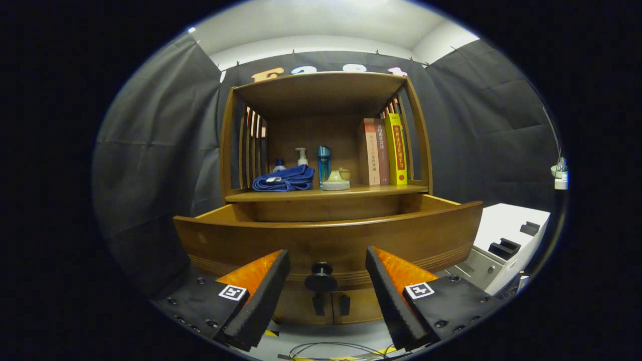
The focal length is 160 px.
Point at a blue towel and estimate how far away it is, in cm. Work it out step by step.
Location: (288, 179)
Edge pixels: (254, 181), (314, 176)
Span in the image = √((314 − 254)² + (181 − 176)²) = 60 px
Physical span ≈ 20.0 cm
Distance = focal length × physical span / span in the image = 160 × 20.0 / 60 = 53.3 cm
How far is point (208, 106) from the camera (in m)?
0.93
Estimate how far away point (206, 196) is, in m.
0.90
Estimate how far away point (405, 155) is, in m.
0.50
